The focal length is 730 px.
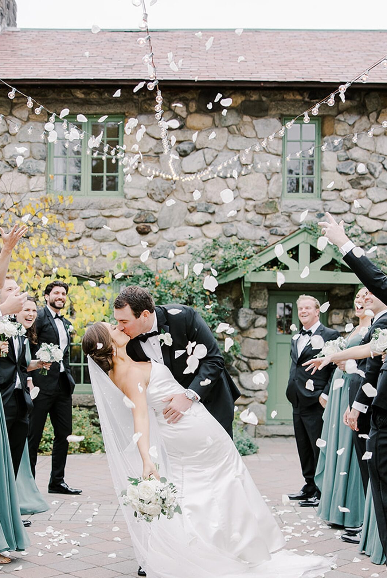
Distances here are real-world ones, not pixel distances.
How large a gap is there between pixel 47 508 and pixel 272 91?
7501 millimetres

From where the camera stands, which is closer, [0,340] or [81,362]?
[0,340]

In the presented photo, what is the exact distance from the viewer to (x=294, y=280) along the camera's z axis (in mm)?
10951

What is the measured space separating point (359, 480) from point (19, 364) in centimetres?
310

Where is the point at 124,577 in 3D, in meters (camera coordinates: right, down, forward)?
(-0.47, 1.99, 5.00)

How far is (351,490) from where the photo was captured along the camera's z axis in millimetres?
6381

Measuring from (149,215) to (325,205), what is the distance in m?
2.79

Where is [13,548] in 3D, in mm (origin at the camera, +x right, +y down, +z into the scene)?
(-1357, 1954, 5429)

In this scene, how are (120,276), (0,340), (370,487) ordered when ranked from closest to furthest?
(370,487), (0,340), (120,276)

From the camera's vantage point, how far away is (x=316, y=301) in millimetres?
7746

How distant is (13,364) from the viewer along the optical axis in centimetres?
616

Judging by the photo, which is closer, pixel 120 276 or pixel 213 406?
pixel 213 406

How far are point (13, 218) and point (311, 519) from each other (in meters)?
6.75

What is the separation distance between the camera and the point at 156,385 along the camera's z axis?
16.8 ft

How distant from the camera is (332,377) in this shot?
7551 mm

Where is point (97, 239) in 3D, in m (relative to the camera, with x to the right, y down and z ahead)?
(-1.52, -0.78, 11.59)

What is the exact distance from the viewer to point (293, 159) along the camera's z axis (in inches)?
469

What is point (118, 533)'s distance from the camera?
6.18m

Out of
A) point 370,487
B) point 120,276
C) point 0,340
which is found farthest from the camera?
point 120,276

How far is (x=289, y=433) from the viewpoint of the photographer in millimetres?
11725

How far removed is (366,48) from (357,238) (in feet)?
12.9

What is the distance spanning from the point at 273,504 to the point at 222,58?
786 cm

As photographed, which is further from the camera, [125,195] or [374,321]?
[125,195]
